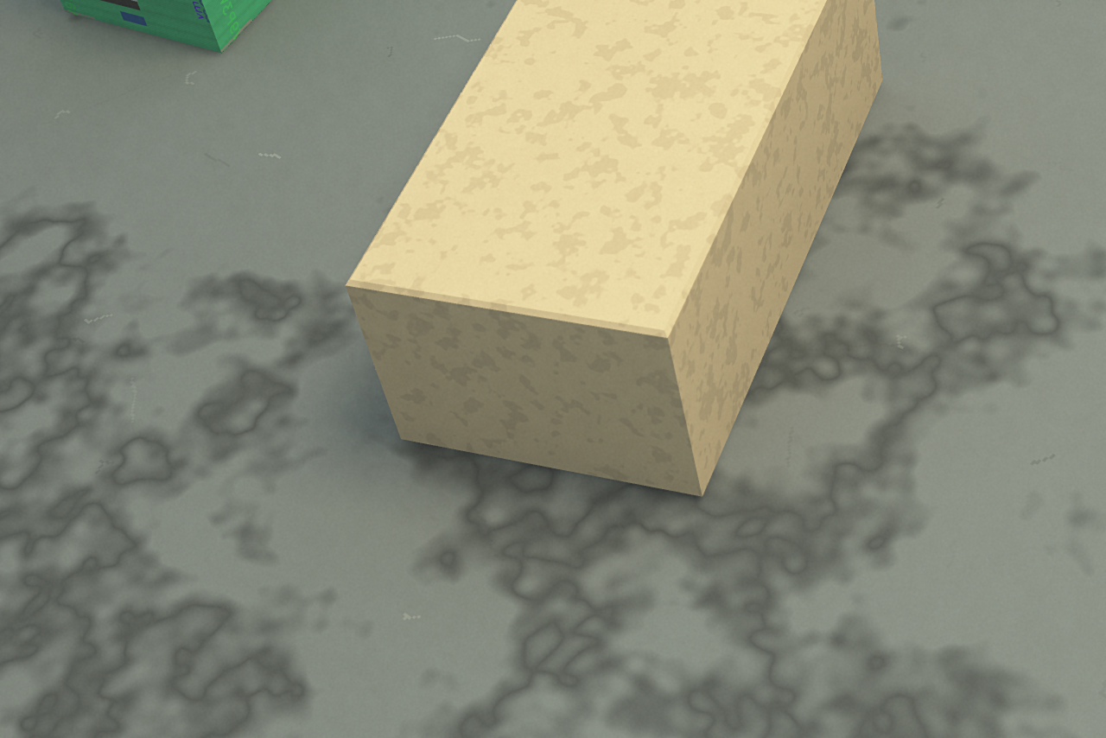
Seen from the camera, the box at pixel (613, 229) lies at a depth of 36.9 centimeters.
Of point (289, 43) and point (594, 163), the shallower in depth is point (594, 163).
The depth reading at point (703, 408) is 37.3 centimeters.
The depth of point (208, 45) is 49.2 centimeters.
